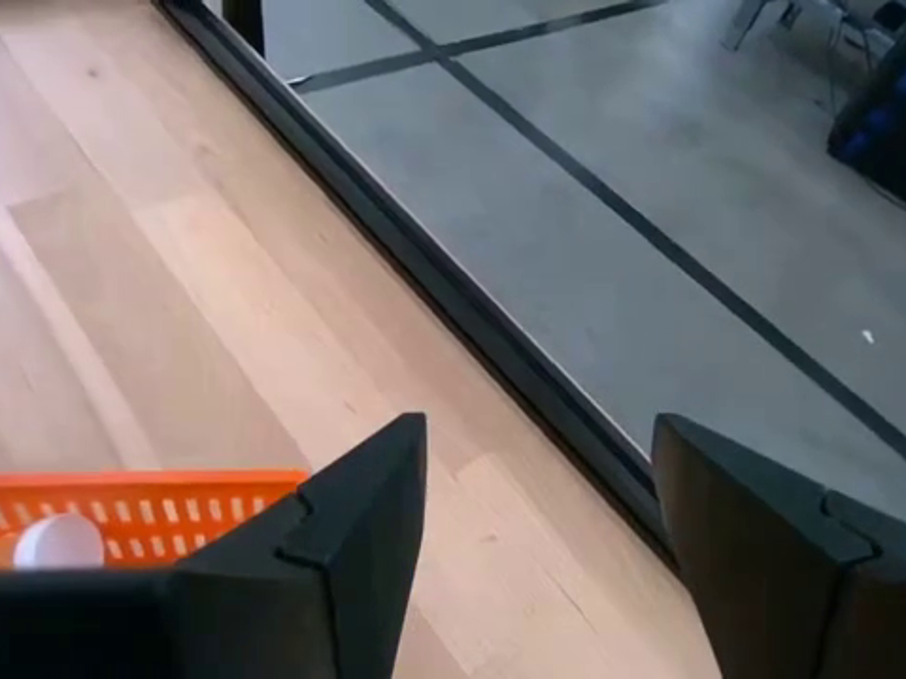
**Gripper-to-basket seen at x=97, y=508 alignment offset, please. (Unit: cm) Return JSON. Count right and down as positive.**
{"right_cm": -13.6, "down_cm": 6.4}

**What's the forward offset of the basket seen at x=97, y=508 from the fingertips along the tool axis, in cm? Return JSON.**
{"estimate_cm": 6.6}

